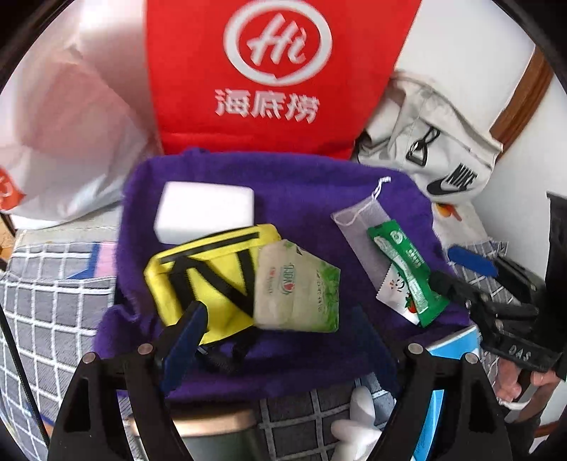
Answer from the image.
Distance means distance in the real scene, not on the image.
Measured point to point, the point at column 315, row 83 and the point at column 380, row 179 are 150 millimetres apart.
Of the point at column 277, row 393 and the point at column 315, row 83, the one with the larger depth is the point at column 315, row 83.
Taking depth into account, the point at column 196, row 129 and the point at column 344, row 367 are 251 millimetres apart.
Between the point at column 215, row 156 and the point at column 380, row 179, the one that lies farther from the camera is the point at column 380, row 179.
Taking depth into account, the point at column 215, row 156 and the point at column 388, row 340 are 207 millimetres apart.
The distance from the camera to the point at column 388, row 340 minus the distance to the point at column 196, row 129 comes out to -112 millimetres.
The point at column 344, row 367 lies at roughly 138 millimetres from the camera.
